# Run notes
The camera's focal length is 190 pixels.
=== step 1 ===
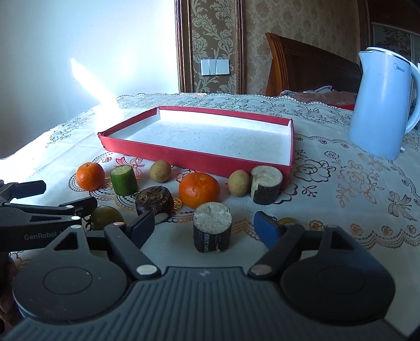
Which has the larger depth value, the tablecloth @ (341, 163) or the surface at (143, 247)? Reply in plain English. That would be the tablecloth @ (341, 163).
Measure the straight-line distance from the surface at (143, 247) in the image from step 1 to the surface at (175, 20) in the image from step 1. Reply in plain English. Somewhere around 0.999 m.
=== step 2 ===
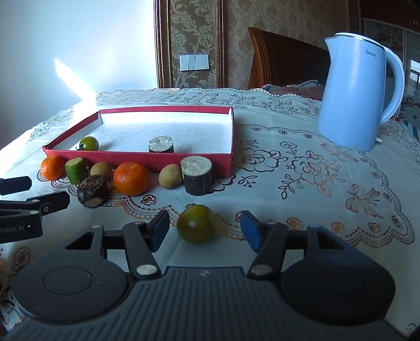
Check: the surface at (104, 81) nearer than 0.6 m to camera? No
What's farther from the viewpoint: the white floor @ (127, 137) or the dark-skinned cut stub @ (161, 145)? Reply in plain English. My answer is the white floor.
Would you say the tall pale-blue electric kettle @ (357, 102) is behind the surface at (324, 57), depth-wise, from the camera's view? No
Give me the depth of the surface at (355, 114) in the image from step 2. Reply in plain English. It's about 0.282 m away.
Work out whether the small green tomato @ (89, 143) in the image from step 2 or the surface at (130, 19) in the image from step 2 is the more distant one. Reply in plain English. The surface at (130, 19) in the image from step 2 is the more distant one.
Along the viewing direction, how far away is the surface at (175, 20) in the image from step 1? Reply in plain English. 0.764 m.
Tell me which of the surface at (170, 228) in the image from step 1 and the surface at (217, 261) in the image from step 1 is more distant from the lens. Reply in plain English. the surface at (170, 228) in the image from step 1
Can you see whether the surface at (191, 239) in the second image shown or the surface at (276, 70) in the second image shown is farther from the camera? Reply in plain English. The surface at (276, 70) in the second image shown sits farther back.
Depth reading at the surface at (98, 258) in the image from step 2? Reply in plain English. Maybe 0.057 m.
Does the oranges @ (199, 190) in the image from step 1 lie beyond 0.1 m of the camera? Yes
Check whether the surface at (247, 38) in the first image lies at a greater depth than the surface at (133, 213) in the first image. Yes
